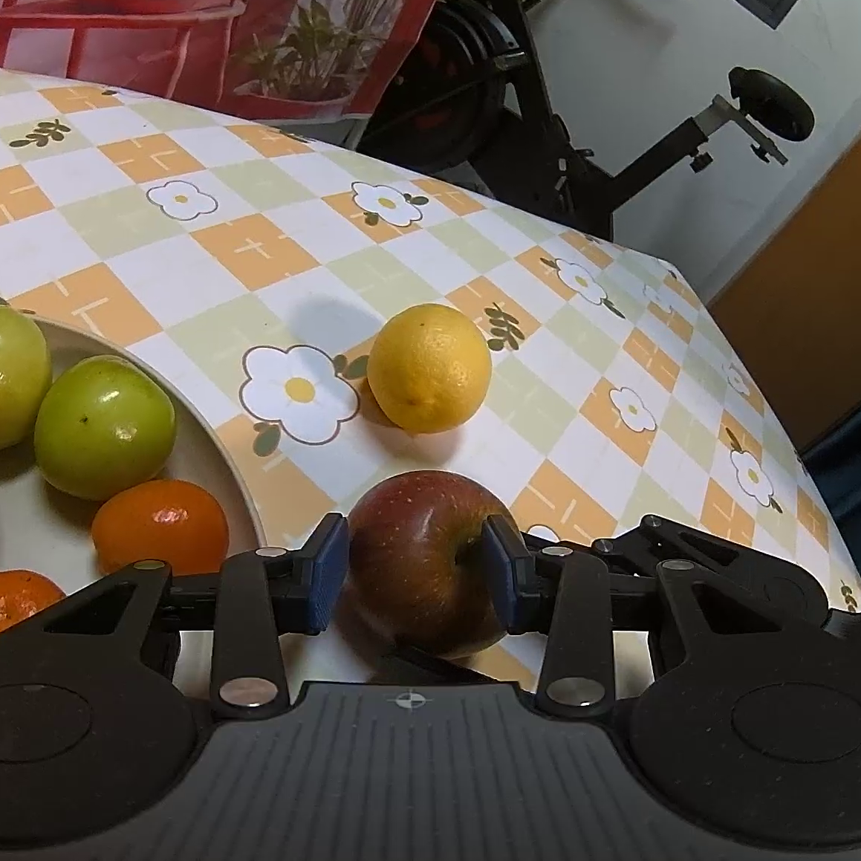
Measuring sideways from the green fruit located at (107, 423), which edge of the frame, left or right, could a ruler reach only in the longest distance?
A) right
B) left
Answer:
A
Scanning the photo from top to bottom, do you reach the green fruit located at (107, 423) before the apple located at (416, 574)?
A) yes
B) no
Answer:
A
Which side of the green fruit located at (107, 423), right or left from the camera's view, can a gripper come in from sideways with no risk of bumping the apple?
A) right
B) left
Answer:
B
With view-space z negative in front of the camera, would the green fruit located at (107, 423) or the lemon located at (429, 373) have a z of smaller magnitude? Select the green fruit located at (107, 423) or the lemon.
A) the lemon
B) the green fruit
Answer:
B
